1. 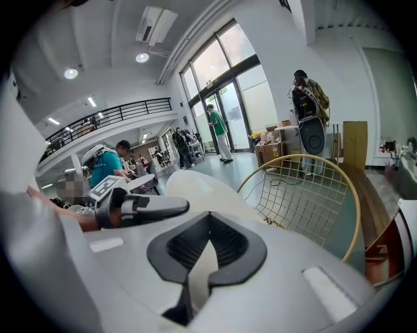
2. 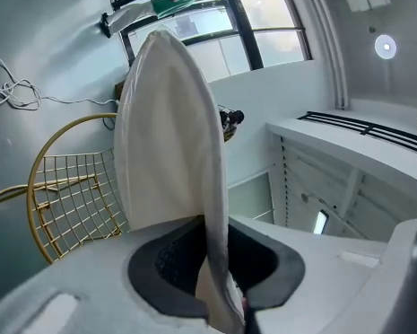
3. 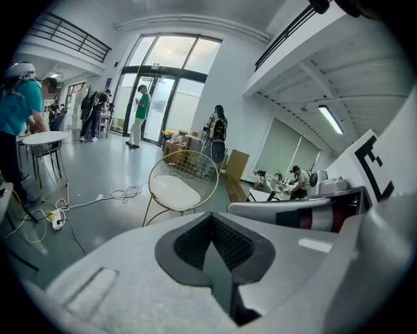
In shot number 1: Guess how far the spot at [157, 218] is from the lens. The spot at [157, 218] lies at roughly 0.10 m from the camera.
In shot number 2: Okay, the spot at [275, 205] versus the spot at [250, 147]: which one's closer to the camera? The nearer to the camera, of the spot at [275, 205] and the spot at [250, 147], is the spot at [250, 147].
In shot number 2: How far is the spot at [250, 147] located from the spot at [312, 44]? Between the spot at [250, 147] and the spot at [312, 44], the distance is 3.31 m.
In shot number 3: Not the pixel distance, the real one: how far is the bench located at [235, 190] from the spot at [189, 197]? The 3D distance between the bench located at [235, 190] and the spot at [189, 197] comes to 1.77 m.
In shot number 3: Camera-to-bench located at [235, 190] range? Along the camera's viewing axis, the bench located at [235, 190] is 2.23 m out.
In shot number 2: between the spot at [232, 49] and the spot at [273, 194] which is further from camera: Of the spot at [232, 49] and the spot at [273, 194], the more distant from the viewpoint is the spot at [273, 194].
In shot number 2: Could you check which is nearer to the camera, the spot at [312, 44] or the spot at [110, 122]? Depth-wise, of the spot at [312, 44] and the spot at [110, 122], the nearer is the spot at [110, 122].
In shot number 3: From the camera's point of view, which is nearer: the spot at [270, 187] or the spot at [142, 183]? The spot at [270, 187] and the spot at [142, 183] differ in depth, and the closer of them is the spot at [142, 183].
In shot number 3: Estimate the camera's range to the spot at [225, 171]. The spot at [225, 171] sits 3.09 m from the camera.
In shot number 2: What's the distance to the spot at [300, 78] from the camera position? Seen from the camera, the spot at [300, 78] lies at a depth of 2.42 m.
